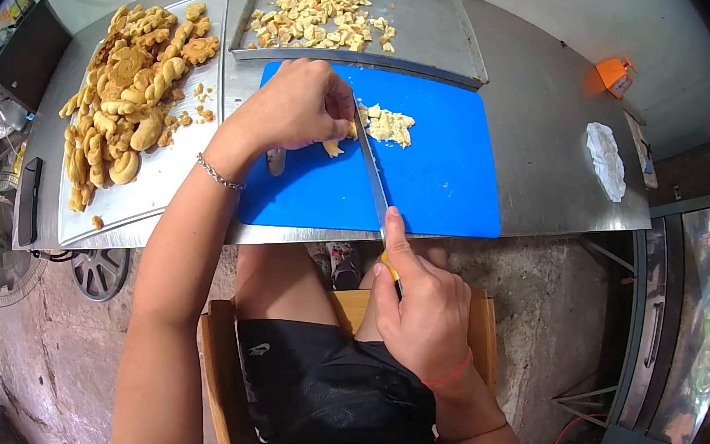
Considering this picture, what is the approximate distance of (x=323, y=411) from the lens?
324 millimetres

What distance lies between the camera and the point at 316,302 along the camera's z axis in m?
0.498

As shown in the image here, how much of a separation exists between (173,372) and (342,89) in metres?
0.332

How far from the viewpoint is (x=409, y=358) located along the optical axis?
0.216 metres

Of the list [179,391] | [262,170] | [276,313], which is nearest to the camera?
[179,391]

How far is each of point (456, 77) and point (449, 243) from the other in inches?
35.55

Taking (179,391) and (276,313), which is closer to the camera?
(179,391)

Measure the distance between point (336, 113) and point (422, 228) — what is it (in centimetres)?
17.4

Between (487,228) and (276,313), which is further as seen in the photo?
(276,313)

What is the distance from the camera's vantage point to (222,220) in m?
0.247

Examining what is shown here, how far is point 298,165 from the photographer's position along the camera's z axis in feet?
1.012

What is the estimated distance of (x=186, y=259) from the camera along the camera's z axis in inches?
8.58

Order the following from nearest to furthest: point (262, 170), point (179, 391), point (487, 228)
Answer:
point (179, 391) < point (262, 170) < point (487, 228)

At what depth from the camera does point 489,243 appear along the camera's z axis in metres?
1.216

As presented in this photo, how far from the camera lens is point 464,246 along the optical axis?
1.193 metres

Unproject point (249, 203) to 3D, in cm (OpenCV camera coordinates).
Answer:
(-12.0, -2.2, 29.3)

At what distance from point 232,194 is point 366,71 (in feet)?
0.858

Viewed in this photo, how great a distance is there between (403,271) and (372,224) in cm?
9.3

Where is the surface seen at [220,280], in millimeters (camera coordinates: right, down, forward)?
(-546, 234, 985)

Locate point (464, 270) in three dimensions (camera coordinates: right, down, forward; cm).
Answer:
(52.6, 22.7, 120.2)

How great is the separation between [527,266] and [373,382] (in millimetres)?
1287

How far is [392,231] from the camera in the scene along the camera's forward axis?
261 millimetres
